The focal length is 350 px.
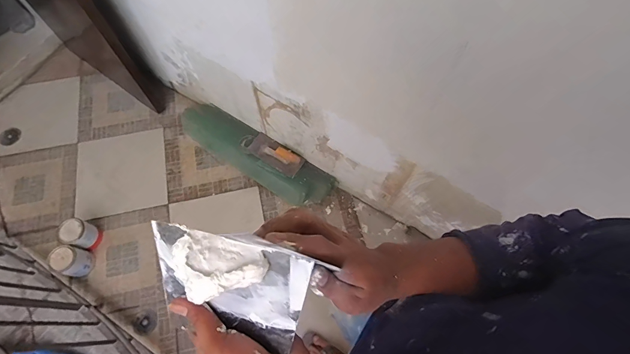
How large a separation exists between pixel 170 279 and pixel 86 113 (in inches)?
67.98

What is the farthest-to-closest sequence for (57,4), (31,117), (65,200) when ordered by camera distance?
(31,117) > (65,200) > (57,4)

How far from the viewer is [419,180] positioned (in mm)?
1140

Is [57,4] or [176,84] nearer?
[57,4]

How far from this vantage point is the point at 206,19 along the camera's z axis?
1.062 m

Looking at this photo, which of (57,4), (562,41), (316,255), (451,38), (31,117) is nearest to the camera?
(316,255)

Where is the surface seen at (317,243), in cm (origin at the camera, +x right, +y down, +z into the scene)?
(0.2, 5.0, 26.1)

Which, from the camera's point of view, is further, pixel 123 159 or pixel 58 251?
pixel 123 159

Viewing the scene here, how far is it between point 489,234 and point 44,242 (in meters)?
1.693

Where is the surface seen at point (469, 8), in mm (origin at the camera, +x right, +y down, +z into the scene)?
(277, -302, 623)

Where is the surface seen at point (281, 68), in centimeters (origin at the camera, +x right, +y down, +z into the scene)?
(-10.3, -32.9, 105.1)

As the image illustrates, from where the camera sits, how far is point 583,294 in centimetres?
23.1

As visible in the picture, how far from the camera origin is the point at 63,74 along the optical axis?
1797 millimetres

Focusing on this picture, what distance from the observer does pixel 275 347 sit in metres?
0.294

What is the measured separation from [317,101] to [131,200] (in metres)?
0.989

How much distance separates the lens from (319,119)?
117.1 centimetres

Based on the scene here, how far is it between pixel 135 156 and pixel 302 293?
1.570 metres

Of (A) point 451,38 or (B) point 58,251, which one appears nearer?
(A) point 451,38

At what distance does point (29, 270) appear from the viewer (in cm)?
124.3

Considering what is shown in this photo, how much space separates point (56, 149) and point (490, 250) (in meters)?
1.861

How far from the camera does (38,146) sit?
1.606 metres

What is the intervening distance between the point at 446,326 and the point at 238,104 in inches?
51.56

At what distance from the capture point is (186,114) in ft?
5.430
